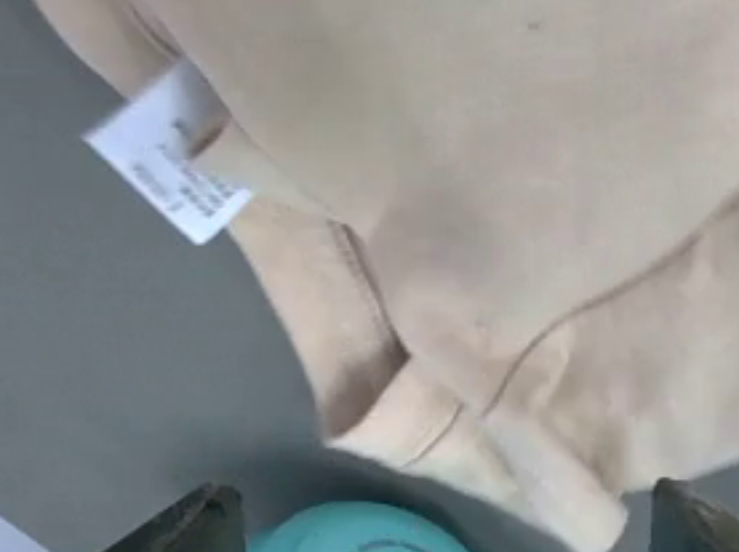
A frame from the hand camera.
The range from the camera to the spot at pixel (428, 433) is 0.235m.
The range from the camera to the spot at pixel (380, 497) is 0.273m.
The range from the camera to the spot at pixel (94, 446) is 0.285m.
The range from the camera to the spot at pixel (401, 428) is 0.235m.
